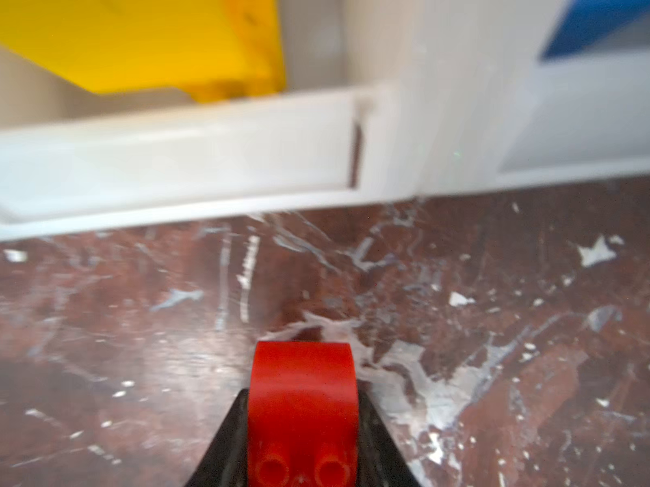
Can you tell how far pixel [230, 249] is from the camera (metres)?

0.101

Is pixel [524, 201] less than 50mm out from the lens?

nope

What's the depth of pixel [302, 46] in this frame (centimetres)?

9.2

